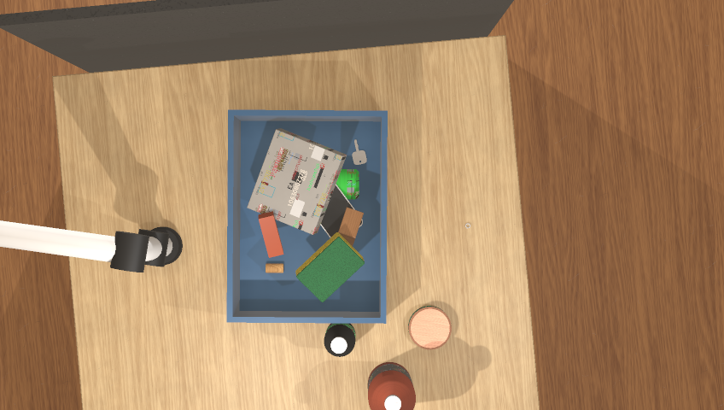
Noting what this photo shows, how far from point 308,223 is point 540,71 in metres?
1.10

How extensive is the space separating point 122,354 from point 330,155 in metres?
0.59

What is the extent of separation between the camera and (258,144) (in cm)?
301.2

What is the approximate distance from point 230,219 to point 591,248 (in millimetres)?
1232

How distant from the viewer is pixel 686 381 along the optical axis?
12.345 ft

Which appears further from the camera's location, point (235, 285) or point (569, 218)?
point (569, 218)

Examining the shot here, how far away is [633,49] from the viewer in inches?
148.23

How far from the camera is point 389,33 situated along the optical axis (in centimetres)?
327.5

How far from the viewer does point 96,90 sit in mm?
3016

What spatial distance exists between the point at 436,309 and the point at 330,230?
0.862ft

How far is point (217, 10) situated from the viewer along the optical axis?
2.67 m

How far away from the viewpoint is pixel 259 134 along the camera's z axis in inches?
118.60

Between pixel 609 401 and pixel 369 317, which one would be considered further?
pixel 609 401

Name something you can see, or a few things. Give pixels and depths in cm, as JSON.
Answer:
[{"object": "block", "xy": [271, 234], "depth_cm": 288.4}, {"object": "key", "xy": [359, 155], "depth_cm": 300.9}]

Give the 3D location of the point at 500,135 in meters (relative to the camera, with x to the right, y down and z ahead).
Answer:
(0.277, -0.139, 3.016)

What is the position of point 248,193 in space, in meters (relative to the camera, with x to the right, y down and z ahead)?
(-0.227, -0.023, 3.012)

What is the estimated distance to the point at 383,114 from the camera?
2846 mm

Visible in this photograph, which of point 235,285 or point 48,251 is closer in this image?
point 48,251
